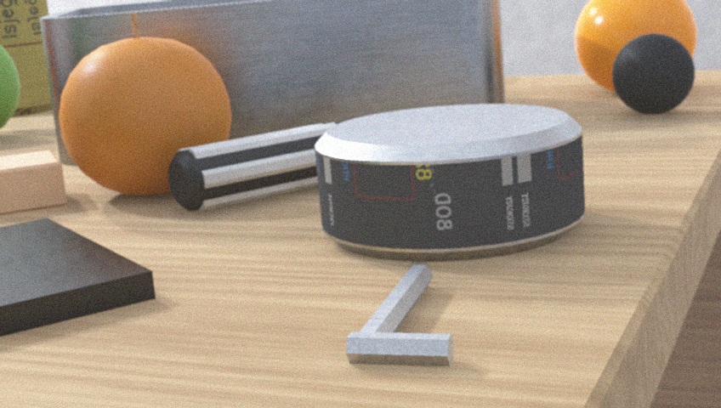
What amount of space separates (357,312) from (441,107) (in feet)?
0.404

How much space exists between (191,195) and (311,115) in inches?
5.75

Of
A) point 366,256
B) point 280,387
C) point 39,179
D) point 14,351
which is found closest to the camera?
point 280,387

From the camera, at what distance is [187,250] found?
0.363 metres

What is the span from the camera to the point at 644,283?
0.291 m

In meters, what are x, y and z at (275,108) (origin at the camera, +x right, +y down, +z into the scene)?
(-0.041, -0.046, 0.539)

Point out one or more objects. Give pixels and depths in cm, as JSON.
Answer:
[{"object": "hex key", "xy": [388, 321], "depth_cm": 26.1}, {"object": "ball", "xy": [653, 74], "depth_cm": 53.0}]

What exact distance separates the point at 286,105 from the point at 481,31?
103mm

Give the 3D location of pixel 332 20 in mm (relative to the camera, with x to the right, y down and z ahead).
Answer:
(-13, -88, 534)

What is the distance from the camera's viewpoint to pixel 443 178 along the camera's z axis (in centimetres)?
31.6

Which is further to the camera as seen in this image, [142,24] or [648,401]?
[142,24]

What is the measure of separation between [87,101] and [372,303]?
0.600 ft

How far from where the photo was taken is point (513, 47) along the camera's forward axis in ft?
11.446

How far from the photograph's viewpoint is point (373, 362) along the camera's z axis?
0.818 ft

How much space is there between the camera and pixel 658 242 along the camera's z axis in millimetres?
328

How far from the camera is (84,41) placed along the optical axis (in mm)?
522

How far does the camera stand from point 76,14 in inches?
24.33
